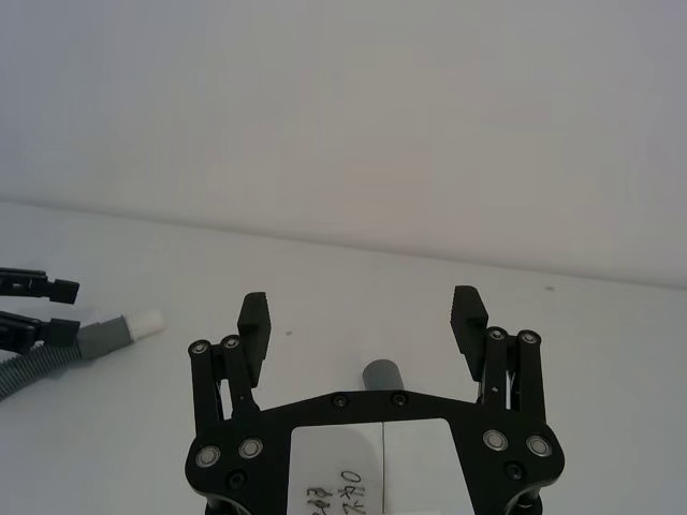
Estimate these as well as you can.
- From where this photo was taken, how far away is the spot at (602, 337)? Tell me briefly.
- The spot at (602, 337) lies at roughly 40.0 centimeters from the camera.
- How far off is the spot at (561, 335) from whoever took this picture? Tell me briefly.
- The spot at (561, 335) appears at a camera distance of 39.8 centimeters.
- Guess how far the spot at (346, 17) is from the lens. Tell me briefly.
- The distance from the camera to the spot at (346, 17) is 38.5 centimeters.
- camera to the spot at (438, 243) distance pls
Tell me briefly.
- The range from the camera to the spot at (438, 243) is 50.5 centimeters.
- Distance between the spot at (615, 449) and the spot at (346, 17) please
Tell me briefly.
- From the spot at (615, 449) to the spot at (346, 17) it is 41.4 centimeters.
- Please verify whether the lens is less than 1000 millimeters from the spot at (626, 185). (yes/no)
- yes
